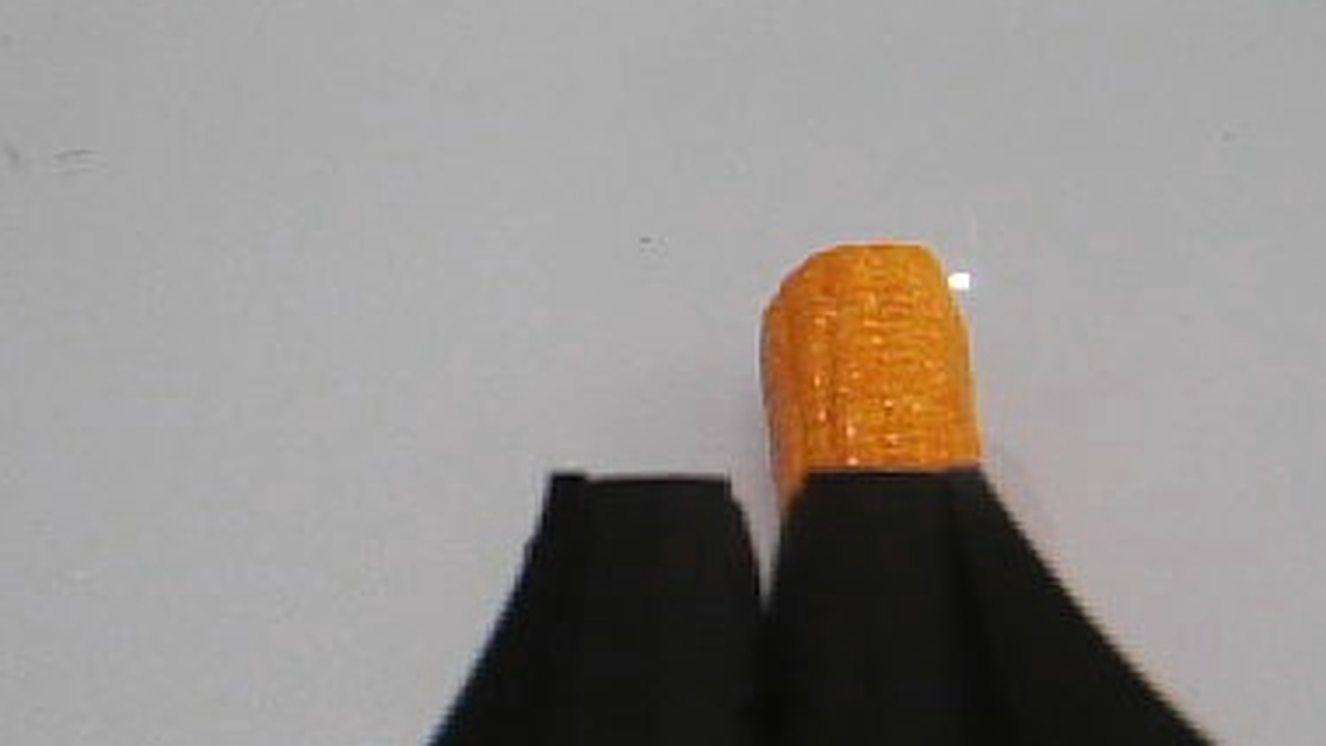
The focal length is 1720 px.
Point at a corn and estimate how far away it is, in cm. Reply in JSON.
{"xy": [869, 362], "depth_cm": 33.0}
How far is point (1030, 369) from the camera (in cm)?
39.6
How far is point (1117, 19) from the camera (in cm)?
53.8
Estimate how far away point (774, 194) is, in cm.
47.4
